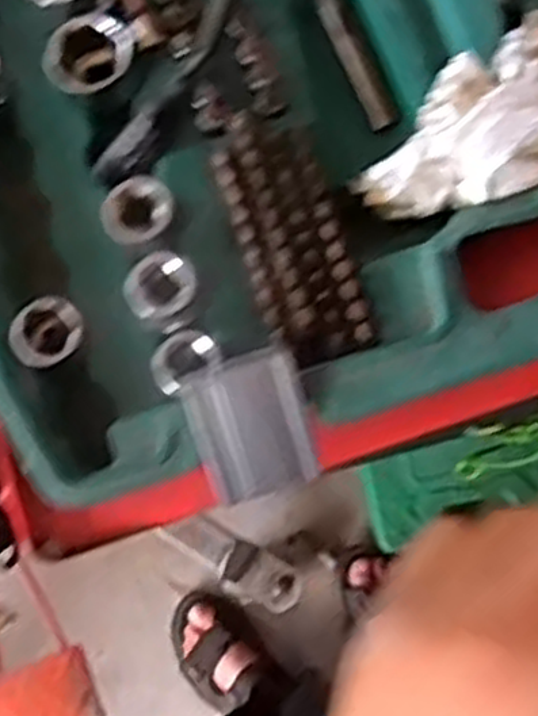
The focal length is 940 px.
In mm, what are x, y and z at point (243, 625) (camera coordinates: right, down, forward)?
(-35, 364, 1312)

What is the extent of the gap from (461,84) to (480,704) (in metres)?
0.211

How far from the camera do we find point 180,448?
1.102 ft

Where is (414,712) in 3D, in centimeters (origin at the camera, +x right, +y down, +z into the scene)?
(3.1, 7.5, 20.5)

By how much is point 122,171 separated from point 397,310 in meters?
0.122

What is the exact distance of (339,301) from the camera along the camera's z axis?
0.345 metres

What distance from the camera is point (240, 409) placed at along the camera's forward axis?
0.329 meters

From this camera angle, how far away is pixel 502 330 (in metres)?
0.341

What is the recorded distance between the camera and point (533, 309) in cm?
34.2

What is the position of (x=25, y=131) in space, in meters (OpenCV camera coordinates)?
(-0.101, -0.094, 0.383)

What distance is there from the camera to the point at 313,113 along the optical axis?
36.8 cm

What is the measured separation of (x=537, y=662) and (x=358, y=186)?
215 millimetres

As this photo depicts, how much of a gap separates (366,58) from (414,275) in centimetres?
9.9

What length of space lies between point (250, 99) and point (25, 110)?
0.094 m

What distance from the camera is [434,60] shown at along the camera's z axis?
375 millimetres

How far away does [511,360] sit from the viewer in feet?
1.113

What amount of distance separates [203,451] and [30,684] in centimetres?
76.8

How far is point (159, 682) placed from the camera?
135.6 centimetres
